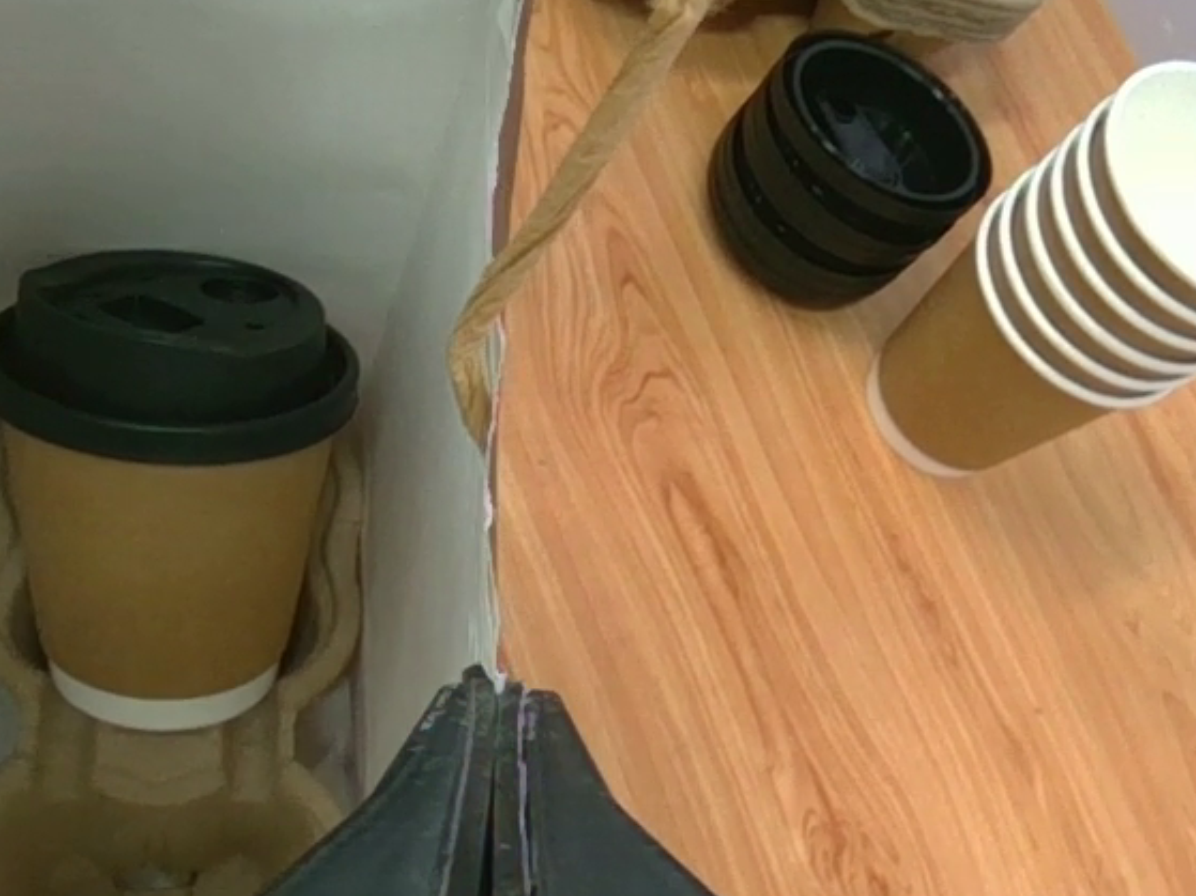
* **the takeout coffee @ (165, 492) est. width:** 2.7in.
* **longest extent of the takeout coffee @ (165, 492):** 4.5in.
